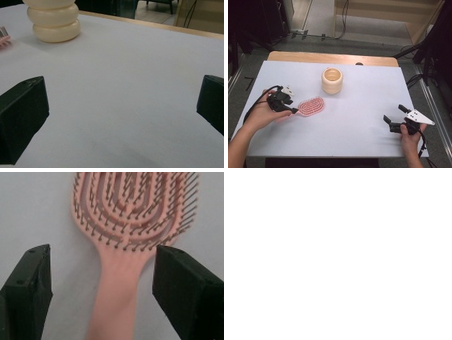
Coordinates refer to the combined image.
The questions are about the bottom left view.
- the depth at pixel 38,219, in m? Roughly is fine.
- 0.15 meters.
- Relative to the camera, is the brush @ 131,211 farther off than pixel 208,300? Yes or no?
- Yes.
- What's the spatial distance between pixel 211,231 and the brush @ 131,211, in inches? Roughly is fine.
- 2 inches.
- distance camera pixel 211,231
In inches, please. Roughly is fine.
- 6 inches.
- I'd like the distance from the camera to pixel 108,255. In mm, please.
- 143 millimeters.
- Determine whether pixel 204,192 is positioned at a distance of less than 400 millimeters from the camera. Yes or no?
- Yes.
